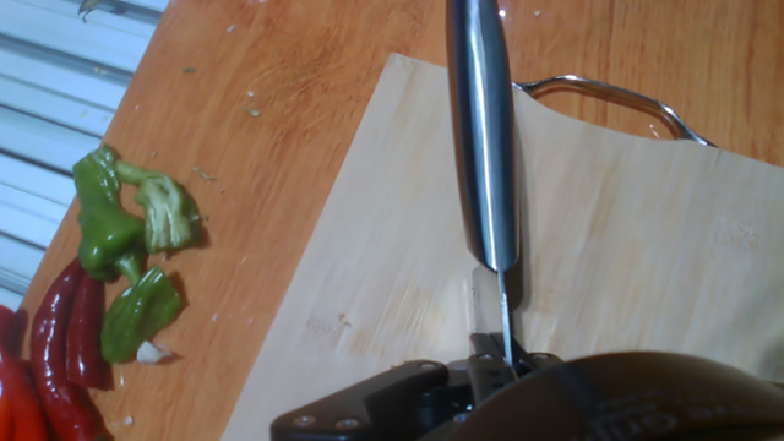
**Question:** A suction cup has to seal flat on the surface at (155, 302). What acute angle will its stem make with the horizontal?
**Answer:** 38 degrees

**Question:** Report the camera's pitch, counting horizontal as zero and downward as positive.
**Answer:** 73 degrees

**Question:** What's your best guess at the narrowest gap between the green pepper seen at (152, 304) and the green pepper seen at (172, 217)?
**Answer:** 9 mm

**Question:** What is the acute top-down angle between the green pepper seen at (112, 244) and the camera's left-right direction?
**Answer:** 67 degrees

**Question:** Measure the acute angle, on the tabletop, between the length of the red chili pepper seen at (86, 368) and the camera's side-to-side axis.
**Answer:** 81 degrees

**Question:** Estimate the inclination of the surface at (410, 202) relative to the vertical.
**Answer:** 86 degrees

